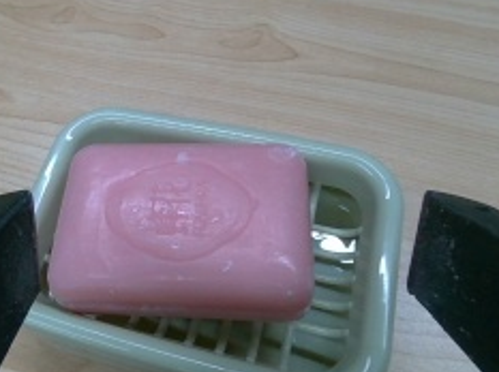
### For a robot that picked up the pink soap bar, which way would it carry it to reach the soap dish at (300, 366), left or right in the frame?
right

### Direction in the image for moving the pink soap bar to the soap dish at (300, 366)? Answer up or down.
down

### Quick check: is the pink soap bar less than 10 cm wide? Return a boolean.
true

